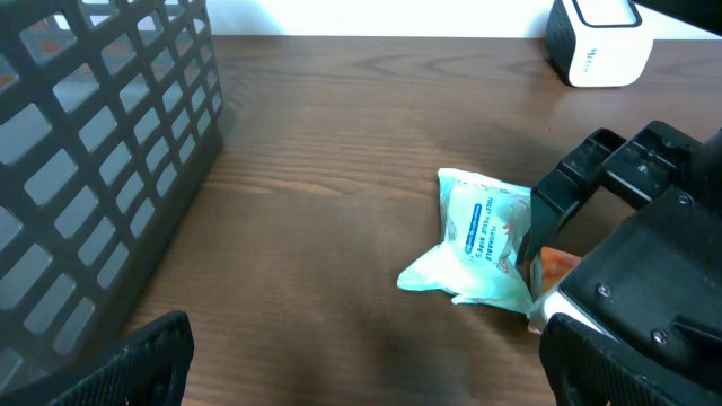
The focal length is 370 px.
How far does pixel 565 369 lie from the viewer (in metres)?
0.084

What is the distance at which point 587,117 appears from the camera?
0.388m

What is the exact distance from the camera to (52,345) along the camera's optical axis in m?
0.166

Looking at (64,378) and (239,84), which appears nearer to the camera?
(64,378)

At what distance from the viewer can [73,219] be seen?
181mm

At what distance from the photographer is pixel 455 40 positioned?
0.527 metres

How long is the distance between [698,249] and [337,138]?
29.0cm

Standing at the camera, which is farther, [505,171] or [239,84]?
[239,84]

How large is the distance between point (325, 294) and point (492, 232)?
0.116 meters

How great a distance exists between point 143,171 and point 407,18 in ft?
1.494

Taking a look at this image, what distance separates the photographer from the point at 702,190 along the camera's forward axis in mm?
137

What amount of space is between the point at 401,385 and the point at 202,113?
254 millimetres

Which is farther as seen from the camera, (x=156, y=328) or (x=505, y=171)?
(x=505, y=171)

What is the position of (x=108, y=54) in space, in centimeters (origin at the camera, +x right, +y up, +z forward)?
(-13.1, 7.7, 18.6)

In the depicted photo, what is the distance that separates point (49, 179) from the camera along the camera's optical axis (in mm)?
158

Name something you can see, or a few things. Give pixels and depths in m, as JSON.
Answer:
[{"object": "pale teal packet", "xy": [480, 238], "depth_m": 0.232}]

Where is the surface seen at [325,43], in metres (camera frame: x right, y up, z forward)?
(-0.054, 0.231, 0.525)

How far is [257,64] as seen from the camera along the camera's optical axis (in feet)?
1.573
